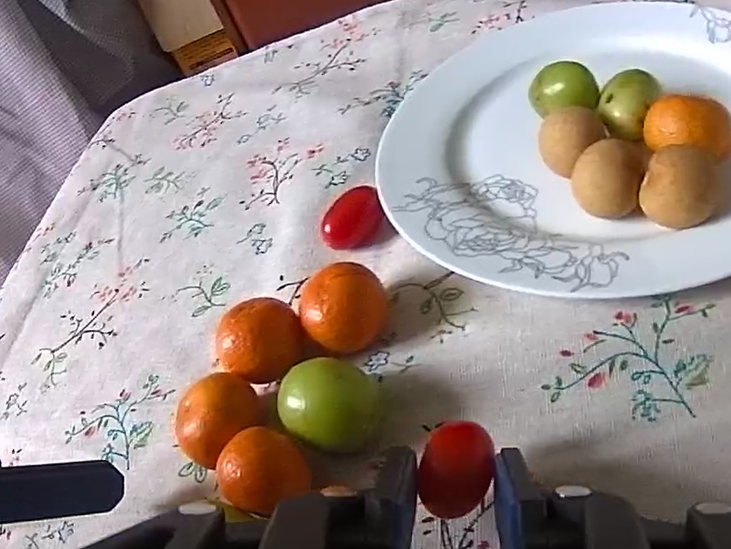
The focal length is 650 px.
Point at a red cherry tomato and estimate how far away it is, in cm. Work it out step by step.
Position in the image: (456, 468)
Edge pixels: (456, 421), (456, 518)
Size in pixels = 518 − 421 = 97 px
True size ≈ 2.2 cm
Distance from the camera = focal length × true size / size in pixels = 650 × 2.2 / 97 = 14.7 cm
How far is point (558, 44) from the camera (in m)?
0.316
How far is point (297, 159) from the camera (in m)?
0.328
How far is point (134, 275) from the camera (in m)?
0.311
